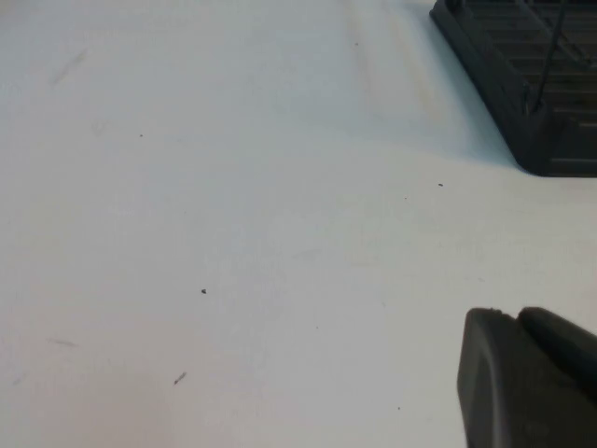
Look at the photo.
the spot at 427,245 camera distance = 33.0 cm.
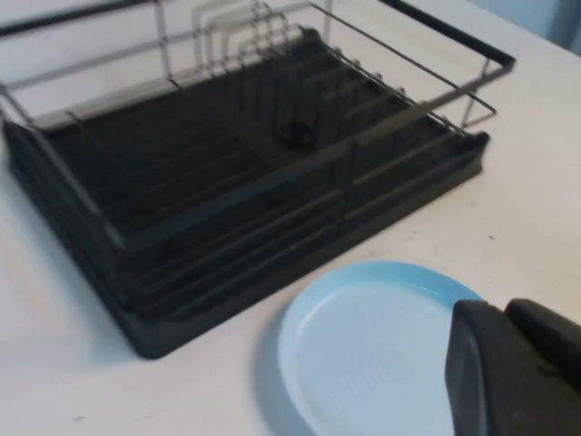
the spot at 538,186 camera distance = 56.0 cm.
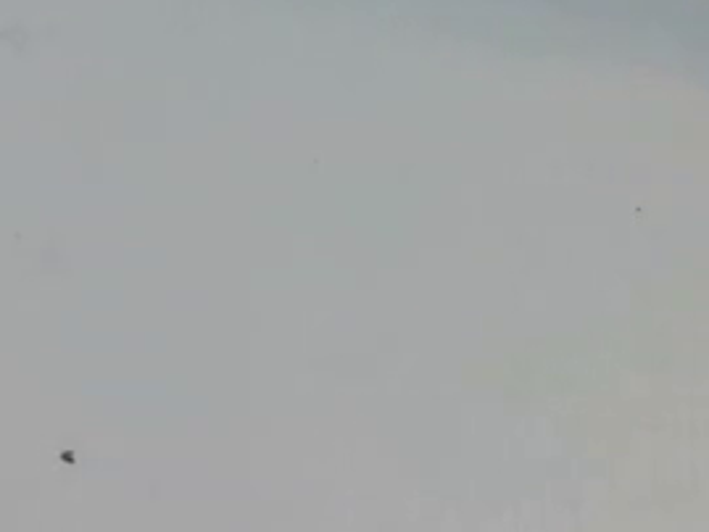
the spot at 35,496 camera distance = 29.4 cm.
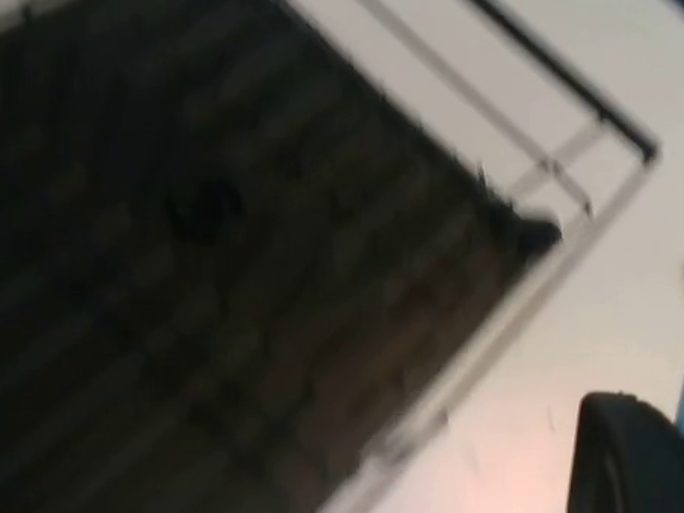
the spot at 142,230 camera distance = 43.4 cm.
